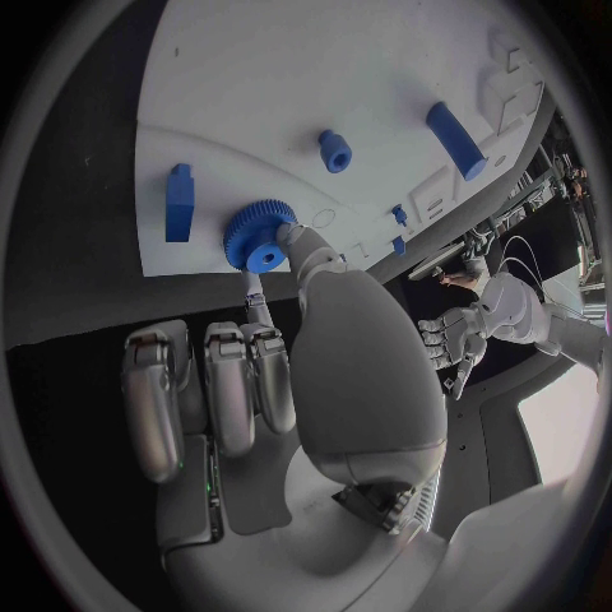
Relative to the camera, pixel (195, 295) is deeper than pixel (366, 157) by 91 mm.
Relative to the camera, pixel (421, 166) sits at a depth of 113 mm.
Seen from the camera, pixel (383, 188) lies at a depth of 127 mm.
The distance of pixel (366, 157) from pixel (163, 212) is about 125 mm.
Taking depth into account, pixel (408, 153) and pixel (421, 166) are 41 mm apart.
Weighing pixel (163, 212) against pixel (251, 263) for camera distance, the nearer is pixel (163, 212).
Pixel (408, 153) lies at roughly 90 mm from the camera.
